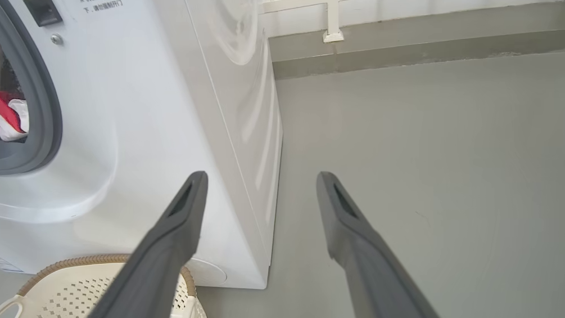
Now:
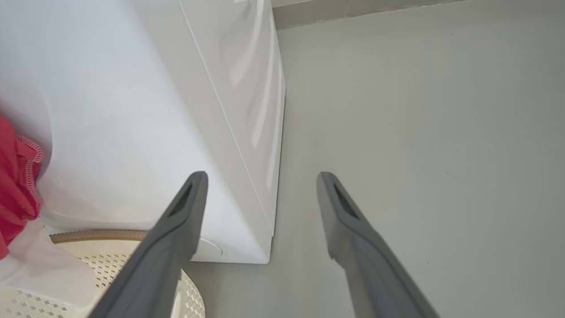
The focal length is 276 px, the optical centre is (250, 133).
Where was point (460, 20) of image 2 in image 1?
[434, 79]
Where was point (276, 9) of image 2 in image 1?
[275, 63]
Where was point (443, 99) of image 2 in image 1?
[418, 149]
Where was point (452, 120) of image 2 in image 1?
[425, 167]
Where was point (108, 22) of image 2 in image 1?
[176, 111]
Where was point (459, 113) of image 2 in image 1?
[430, 162]
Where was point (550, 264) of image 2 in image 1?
[504, 294]
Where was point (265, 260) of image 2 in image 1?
[263, 286]
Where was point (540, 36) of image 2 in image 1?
[502, 96]
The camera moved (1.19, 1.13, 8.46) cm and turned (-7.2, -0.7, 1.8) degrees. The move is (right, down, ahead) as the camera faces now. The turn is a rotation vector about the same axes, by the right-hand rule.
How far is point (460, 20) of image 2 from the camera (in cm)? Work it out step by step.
In image 1: (434, 79)
Lens distortion: too large to triangulate
Estimated depth ≈ 66.0 cm
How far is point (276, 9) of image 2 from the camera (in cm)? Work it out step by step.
In image 1: (275, 63)
Lens distortion: small
Corrected for the turn = (275, 63) rotated by (7.2, 0.7, -1.8) degrees = (277, 24)
Shift in y = 24 − 9 = 15 px
Pixels from centre = 24 − 133 = -109 px
Depth = (focal length × move down − pixels from centre × move ahead) / shift = (276 × 1.13 − (-109) × 8.46) / 15 = (311.88 − (-922.14)) / 15 = 1234.02 / 15 = 82.3 cm
